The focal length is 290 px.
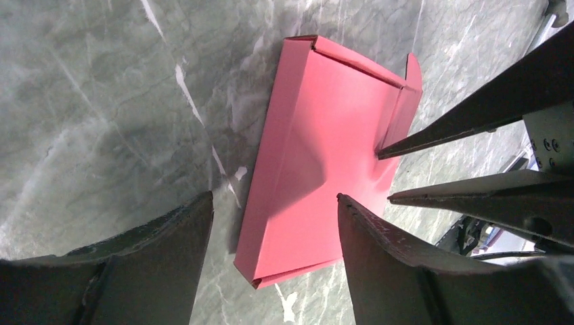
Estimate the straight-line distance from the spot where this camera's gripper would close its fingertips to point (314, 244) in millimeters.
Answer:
50

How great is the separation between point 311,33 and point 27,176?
14.1 cm

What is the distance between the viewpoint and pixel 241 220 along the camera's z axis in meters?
0.17

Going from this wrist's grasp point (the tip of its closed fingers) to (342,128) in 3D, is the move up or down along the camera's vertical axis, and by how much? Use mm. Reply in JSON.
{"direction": "up", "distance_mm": 37}

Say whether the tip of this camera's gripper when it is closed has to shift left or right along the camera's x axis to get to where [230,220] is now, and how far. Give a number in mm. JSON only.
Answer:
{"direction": "left", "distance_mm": 26}

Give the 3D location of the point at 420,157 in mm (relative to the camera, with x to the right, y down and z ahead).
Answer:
(127, -7, 276)

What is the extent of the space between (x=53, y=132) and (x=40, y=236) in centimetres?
4.3

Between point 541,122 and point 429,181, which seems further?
point 429,181

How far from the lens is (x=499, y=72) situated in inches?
12.59

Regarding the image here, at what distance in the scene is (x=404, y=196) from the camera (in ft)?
0.57

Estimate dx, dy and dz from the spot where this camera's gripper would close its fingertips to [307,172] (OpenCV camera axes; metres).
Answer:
(0.017, -0.013, 0.004)

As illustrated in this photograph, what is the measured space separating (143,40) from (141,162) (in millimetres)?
50

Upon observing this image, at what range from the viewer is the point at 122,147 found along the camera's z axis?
121mm

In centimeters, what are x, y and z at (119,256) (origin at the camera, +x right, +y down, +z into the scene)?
(-4.0, 2.2, 7.0)

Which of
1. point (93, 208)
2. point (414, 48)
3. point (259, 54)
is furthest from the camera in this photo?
point (414, 48)

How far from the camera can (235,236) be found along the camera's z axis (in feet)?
0.57

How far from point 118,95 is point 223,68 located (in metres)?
0.05

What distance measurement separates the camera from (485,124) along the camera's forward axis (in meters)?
0.12

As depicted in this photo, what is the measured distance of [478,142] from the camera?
1.156ft

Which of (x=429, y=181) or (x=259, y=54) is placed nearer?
(x=259, y=54)

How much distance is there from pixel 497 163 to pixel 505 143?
0.102 ft

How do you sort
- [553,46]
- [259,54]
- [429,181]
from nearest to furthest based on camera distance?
[553,46] < [259,54] < [429,181]

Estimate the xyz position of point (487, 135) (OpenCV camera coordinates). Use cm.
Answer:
(25.1, -3.6, 36.0)

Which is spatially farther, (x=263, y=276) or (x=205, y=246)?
(x=263, y=276)

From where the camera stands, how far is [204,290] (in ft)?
0.57

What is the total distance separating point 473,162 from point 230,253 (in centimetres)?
33.2

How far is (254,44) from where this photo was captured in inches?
5.51
